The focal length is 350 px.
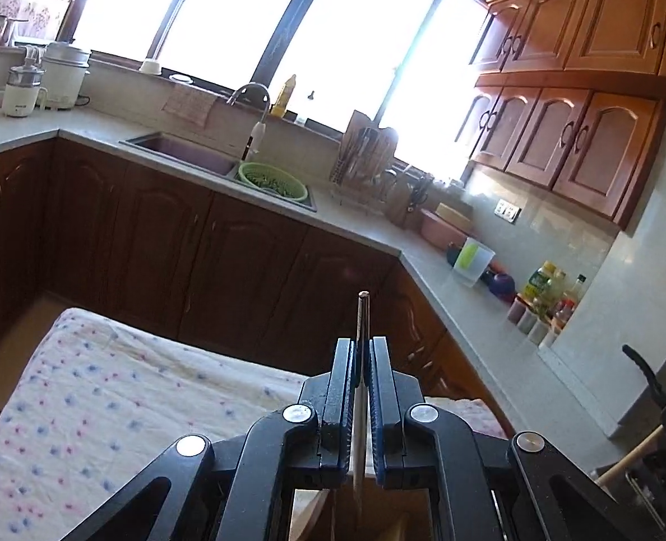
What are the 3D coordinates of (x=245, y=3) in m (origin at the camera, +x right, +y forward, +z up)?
(-0.496, 1.399, 1.410)

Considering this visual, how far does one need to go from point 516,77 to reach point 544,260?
807 mm

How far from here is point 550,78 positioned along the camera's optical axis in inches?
38.32

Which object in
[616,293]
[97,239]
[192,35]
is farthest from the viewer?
[192,35]

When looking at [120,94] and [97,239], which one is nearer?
[97,239]

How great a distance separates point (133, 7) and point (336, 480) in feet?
7.327

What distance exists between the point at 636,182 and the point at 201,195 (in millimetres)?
1359

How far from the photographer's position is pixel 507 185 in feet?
5.280

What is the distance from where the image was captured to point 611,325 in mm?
687

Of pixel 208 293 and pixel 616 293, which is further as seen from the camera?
pixel 208 293

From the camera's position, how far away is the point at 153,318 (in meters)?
1.291

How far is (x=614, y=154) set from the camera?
734mm

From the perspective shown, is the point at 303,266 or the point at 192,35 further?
the point at 192,35

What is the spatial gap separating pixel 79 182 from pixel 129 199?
239mm

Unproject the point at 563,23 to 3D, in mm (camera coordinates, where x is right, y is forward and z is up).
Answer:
(864, 843, 944)

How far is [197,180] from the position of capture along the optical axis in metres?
1.087

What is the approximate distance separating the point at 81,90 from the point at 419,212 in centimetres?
192.1

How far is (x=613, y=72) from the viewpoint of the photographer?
641mm

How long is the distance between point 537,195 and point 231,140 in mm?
1461

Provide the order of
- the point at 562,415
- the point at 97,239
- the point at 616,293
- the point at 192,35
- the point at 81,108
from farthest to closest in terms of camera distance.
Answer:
the point at 192,35 → the point at 81,108 → the point at 97,239 → the point at 616,293 → the point at 562,415

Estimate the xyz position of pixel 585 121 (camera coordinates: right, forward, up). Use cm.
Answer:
(84.0, 85.2, 50.0)

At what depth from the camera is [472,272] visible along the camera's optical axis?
4.029 ft

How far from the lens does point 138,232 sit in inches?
44.59
